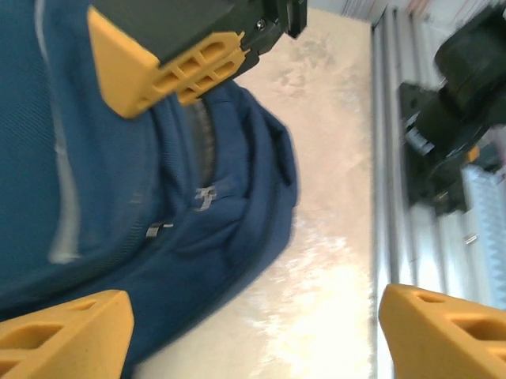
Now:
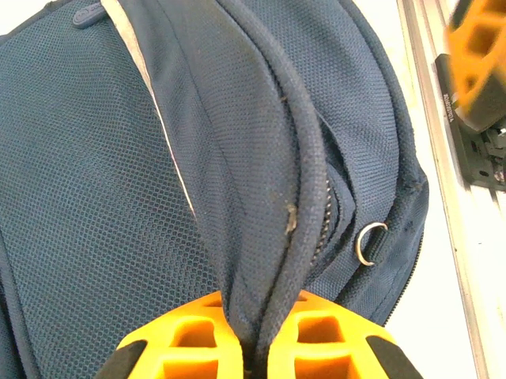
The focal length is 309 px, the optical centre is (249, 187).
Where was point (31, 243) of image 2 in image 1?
out of view
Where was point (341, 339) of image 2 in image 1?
on the gripper
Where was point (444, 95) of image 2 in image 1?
[401, 119]
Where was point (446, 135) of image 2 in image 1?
[396, 158]
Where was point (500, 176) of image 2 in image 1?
[442, 199]
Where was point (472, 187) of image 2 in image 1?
[413, 208]
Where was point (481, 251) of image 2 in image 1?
[411, 268]
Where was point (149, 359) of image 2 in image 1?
on the gripper
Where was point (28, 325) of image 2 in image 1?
out of view
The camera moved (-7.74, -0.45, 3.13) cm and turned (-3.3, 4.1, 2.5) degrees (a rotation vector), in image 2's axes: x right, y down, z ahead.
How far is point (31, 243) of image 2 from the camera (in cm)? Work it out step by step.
In image 1: out of view, so can't triangulate
Depth ≈ 14.4 cm
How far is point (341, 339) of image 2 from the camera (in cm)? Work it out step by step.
In image 1: it moves with the camera, so can't triangulate
Depth ≈ 6.2 cm
